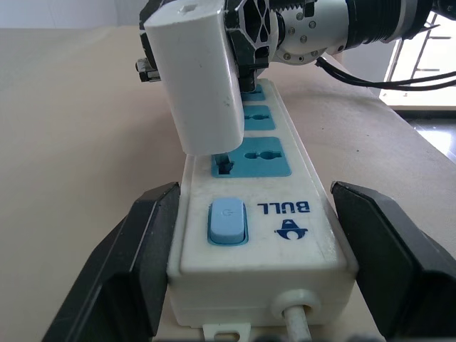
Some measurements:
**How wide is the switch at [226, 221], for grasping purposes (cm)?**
1.3 centimeters.

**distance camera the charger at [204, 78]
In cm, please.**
8.8 centimeters.

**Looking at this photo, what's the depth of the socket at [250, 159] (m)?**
0.132 meters.

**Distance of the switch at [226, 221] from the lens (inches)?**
3.6 inches.

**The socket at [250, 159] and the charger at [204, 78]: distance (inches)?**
2.1 inches.

